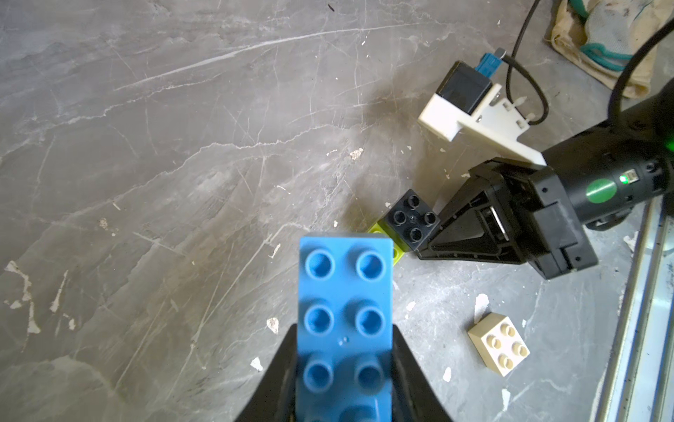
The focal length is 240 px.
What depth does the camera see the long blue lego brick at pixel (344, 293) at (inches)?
~3.0 inches

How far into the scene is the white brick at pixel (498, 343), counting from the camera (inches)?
~7.6 inches

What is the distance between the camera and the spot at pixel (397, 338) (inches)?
~3.3 inches

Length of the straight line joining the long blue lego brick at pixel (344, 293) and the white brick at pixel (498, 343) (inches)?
~7.5 inches

